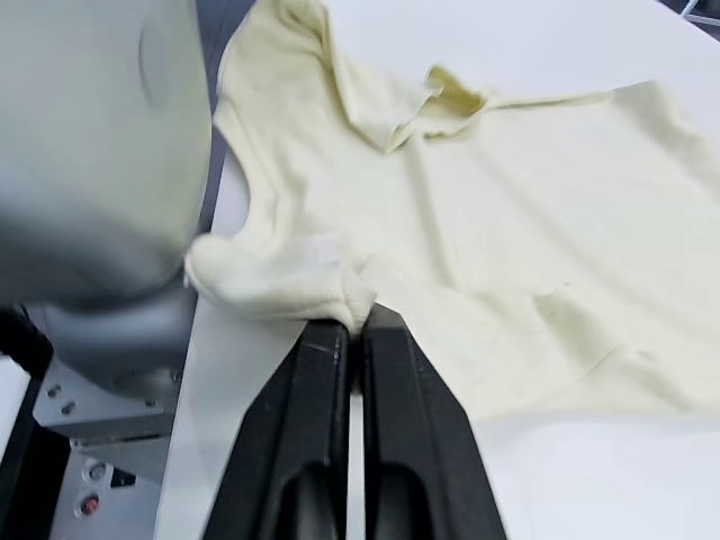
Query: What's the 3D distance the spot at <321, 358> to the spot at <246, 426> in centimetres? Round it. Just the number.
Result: 2
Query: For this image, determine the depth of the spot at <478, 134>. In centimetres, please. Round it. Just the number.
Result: 28
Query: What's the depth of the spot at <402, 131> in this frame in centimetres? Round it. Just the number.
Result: 26
